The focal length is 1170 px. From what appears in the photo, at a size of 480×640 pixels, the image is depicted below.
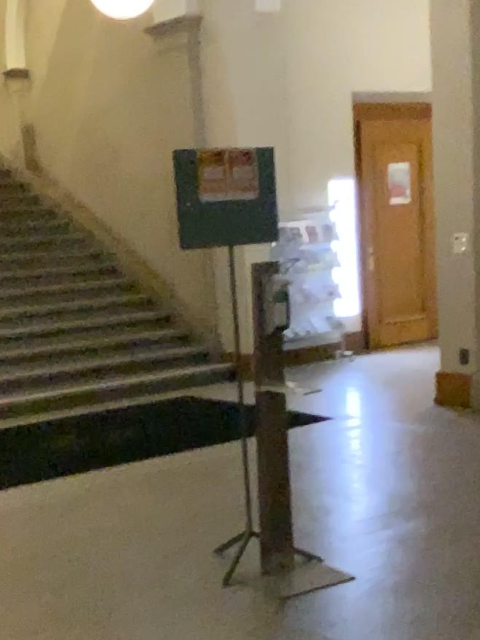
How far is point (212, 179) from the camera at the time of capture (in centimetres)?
484

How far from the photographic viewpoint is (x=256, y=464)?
4.93 metres

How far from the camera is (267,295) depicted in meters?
4.88

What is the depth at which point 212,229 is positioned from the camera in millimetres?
4844

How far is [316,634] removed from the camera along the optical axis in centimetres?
414
